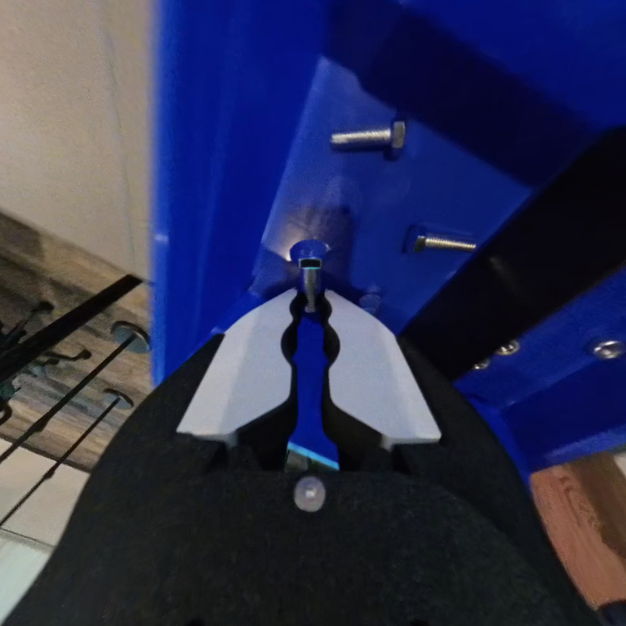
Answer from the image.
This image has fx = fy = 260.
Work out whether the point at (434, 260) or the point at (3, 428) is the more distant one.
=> point at (3, 428)
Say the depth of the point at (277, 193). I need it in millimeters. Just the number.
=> 170
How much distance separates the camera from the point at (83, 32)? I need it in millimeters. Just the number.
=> 142
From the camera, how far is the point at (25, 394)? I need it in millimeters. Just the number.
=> 2441
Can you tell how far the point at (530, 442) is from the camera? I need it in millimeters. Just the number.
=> 217
